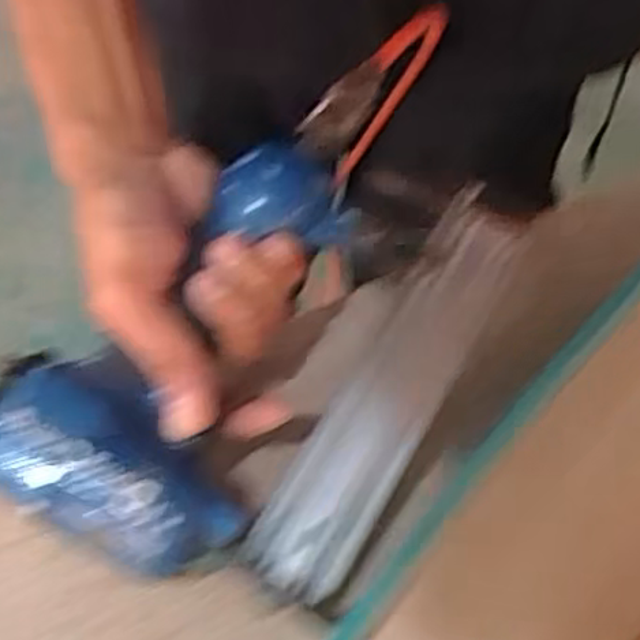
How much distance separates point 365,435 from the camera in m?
0.363

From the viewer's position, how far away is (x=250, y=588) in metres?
0.360

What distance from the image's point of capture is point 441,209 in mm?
403

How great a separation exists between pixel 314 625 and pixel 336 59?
0.416 meters

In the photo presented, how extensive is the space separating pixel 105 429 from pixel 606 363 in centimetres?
24.2

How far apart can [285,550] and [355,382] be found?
7.6 cm

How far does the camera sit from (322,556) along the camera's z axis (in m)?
0.343

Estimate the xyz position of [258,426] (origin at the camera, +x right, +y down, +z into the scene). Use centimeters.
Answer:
(-2.7, 4.6, 37.0)

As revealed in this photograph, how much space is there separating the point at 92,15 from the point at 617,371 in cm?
29.7

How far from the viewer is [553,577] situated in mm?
371

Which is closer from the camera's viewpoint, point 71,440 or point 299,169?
point 71,440

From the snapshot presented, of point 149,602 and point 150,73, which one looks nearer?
point 149,602

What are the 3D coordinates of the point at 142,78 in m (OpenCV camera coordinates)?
(-0.082, -0.110, 0.400)

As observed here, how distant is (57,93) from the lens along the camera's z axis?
1.274 feet

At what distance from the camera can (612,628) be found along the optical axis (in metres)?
0.354

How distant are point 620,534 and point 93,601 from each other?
0.753ft

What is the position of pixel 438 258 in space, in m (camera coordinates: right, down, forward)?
(0.052, -0.027, 0.387)

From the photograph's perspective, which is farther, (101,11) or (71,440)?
(101,11)

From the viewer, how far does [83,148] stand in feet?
1.249

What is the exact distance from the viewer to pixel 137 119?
39.2cm
